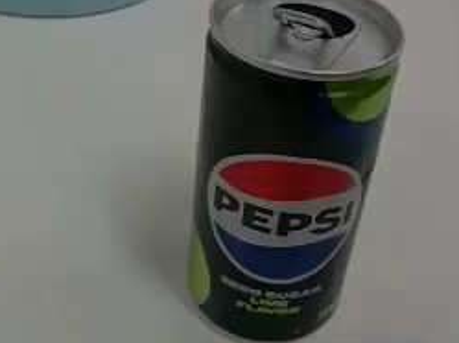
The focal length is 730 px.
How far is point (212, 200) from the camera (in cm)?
20.6
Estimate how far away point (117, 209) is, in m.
0.272
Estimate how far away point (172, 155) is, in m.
0.301
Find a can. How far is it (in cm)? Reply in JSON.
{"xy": [294, 109], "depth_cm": 17.9}
